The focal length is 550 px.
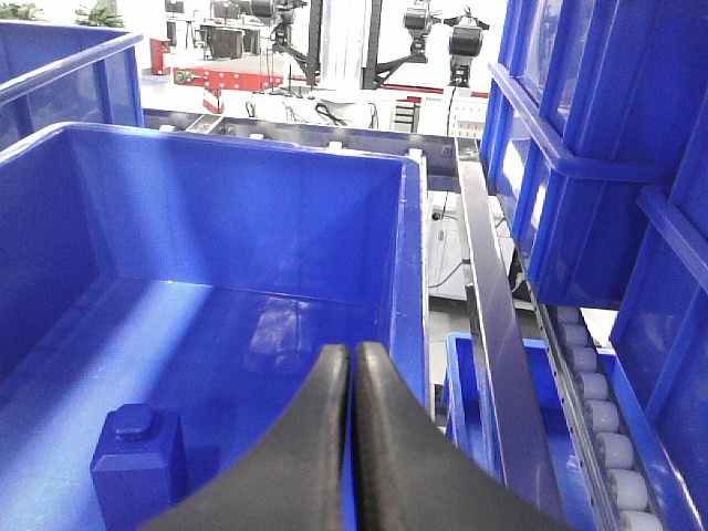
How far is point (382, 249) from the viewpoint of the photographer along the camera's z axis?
1.824 feet

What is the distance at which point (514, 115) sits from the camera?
2.623 feet

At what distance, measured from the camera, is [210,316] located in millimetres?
557

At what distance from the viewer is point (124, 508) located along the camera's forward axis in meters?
0.342

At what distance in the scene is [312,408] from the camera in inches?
3.56

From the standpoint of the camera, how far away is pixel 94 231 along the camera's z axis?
573mm

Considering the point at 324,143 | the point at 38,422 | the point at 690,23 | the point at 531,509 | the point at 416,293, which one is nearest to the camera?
the point at 531,509

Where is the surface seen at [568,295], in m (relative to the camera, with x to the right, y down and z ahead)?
(0.231, 0.053, 0.602)

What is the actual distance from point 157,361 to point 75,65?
18.49 inches

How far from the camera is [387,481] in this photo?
7.1cm

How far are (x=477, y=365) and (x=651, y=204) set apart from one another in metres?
0.217

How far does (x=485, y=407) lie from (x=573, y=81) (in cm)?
35.0

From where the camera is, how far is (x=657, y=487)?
1.420 feet

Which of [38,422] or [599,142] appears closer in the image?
[38,422]

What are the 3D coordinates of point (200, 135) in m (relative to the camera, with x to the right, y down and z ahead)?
(-0.149, -0.108, 0.530)

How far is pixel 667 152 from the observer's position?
1.714 feet

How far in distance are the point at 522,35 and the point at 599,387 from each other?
54.2cm

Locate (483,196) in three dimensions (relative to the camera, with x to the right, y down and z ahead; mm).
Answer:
(189, -75, 813)

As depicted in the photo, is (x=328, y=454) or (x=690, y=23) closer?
(x=328, y=454)

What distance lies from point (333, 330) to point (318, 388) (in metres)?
0.460

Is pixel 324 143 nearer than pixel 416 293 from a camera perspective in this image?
No

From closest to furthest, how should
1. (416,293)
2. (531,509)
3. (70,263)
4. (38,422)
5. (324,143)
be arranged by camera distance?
(531,509) → (416,293) → (38,422) → (70,263) → (324,143)

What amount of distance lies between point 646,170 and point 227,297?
1.412 ft
